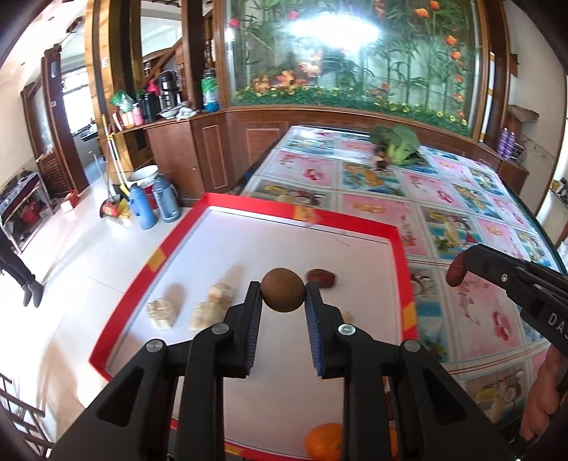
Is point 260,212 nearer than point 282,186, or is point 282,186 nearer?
point 260,212

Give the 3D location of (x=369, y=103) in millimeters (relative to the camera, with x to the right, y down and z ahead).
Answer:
(532, -792, 1071)

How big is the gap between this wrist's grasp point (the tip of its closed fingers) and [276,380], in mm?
76

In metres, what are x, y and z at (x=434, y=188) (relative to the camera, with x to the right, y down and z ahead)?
(0.320, -0.094, 0.370)

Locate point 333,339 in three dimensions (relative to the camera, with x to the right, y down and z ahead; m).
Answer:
(0.020, 0.040, 0.074)

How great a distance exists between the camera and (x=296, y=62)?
986mm

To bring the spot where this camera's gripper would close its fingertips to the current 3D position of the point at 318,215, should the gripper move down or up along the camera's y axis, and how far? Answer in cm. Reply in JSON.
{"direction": "up", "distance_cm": 5.7}

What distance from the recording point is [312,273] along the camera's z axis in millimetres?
201

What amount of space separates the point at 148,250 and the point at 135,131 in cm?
106.6

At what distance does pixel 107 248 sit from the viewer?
127.0 cm

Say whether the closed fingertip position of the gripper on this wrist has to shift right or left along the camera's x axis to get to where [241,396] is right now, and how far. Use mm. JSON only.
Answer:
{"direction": "left", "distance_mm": 29}

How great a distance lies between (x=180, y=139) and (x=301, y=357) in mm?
1435

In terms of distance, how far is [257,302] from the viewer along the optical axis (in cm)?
10.0

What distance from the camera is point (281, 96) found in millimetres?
1136

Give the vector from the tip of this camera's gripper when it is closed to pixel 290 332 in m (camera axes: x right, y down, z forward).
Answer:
(0.007, 0.048, 0.039)

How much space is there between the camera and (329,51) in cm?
91.8

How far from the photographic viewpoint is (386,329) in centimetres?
16.9

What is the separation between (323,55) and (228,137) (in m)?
0.815

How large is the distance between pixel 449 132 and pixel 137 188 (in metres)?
2.131

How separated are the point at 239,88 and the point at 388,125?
3.102 ft

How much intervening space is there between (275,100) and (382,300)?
131.3cm

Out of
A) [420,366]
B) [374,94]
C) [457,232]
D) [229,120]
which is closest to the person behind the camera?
[420,366]

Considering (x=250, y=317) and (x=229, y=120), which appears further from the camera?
(x=229, y=120)

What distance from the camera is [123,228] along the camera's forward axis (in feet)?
4.730

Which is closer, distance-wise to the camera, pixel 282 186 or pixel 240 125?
pixel 282 186

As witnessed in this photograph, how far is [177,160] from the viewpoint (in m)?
1.329

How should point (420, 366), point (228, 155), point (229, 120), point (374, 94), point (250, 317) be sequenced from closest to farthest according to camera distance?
1. point (420, 366)
2. point (250, 317)
3. point (374, 94)
4. point (229, 120)
5. point (228, 155)
